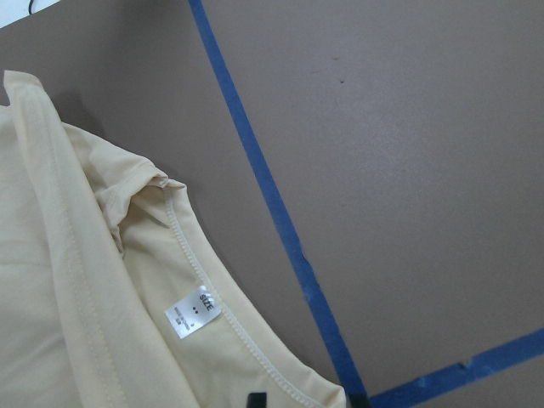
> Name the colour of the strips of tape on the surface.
The strips of tape are blue.
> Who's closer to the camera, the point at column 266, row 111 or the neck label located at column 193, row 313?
The neck label located at column 193, row 313.
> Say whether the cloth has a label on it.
Yes, it does.
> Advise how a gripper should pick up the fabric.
Pinch a raised fold gently.
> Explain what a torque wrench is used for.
A torque wrench is used to tighten bolts or nuts to a specific torque.
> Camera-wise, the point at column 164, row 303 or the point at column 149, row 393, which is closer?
The point at column 149, row 393.
